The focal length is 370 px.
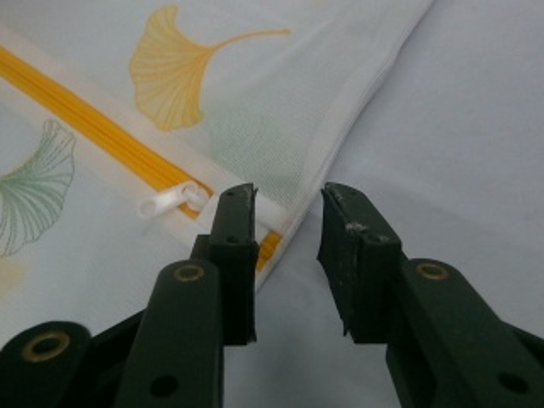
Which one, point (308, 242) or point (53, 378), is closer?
point (53, 378)

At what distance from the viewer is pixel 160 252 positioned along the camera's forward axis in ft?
0.418

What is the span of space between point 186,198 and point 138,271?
30 mm

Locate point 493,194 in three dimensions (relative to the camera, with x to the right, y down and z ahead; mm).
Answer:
(71, -3, 119)

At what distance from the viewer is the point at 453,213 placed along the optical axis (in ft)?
0.391

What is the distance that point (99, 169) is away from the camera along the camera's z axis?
140mm

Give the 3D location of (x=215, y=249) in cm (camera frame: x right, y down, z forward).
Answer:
(-1.1, 0.9, 7.3)

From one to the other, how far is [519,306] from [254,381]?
0.082 meters

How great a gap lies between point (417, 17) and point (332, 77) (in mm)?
41

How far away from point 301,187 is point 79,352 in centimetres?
8.8

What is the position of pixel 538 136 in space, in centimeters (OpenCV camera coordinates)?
(8.8, -2.2, 12.2)

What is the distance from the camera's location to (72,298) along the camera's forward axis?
12.8cm

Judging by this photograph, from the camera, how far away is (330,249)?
9.2cm

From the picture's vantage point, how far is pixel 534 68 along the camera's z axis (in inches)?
5.06

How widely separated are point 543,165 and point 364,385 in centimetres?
8.9

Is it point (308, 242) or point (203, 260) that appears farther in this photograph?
point (308, 242)

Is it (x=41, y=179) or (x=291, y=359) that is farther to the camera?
(x=41, y=179)

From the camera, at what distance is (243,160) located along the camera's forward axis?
0.134m

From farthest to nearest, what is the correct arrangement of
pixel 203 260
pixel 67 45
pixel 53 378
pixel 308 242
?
pixel 67 45 → pixel 308 242 → pixel 203 260 → pixel 53 378

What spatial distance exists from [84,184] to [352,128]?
4.04 inches

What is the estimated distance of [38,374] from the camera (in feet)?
0.161

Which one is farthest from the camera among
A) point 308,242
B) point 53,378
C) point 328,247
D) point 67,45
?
point 67,45

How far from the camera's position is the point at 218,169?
134 mm
